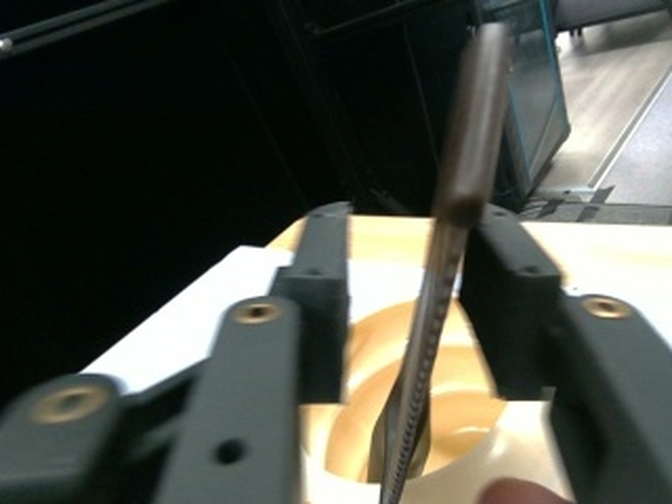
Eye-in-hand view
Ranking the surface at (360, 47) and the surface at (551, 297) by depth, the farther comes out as the surface at (360, 47).
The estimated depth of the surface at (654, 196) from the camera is 1.401 m.
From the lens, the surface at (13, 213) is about 1.001 m away.
